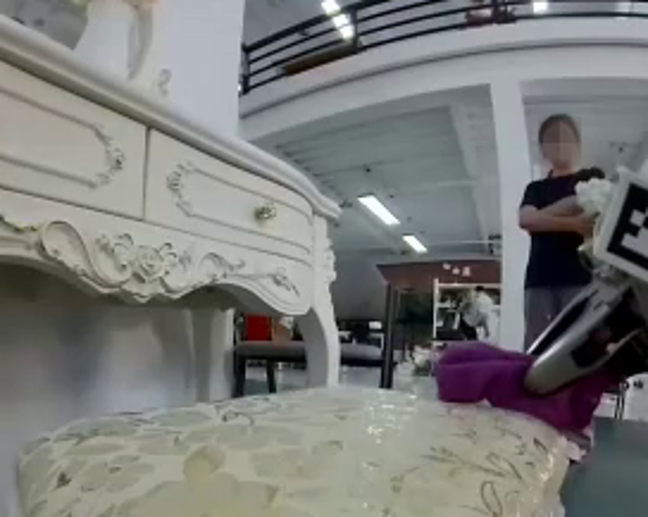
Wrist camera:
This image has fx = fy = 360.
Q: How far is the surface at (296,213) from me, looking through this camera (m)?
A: About 0.665 meters
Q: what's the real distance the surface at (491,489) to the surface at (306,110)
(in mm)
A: About 3504 millimeters
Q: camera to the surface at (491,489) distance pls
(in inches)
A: About 4.5 inches
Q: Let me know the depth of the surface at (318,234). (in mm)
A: About 786 millimeters
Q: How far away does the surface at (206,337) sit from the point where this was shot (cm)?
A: About 90.6 centimeters
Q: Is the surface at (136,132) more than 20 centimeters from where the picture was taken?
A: Yes
